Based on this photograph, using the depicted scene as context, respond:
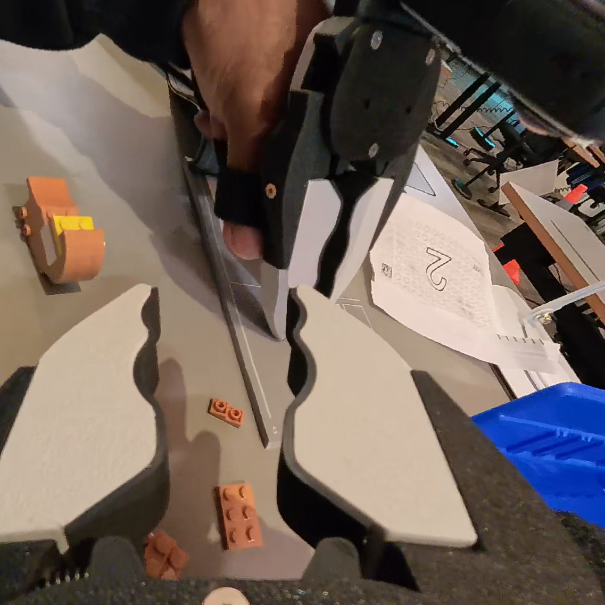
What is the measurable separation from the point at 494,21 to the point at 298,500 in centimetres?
14.5

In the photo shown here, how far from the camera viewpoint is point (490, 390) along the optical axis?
0.383 metres

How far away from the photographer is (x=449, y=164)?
15.091 ft

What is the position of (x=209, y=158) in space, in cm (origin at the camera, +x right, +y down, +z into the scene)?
(-6.3, -9.3, 27.7)

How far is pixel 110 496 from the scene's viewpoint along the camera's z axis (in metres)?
0.061

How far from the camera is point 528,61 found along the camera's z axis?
138 mm

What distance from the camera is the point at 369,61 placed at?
17.0cm

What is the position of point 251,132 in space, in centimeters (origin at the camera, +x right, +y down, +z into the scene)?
(-2.5, -7.4, 19.1)

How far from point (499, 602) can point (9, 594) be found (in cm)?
6.3

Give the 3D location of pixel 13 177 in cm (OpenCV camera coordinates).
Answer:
(-14.2, -6.1, 19.0)

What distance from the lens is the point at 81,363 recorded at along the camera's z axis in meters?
0.085

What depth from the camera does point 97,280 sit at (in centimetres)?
19.0

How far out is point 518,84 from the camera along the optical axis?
5.56 inches

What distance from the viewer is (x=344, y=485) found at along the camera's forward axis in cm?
7.0

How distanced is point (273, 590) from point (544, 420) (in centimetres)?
18.8

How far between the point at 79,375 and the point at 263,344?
0.157 m
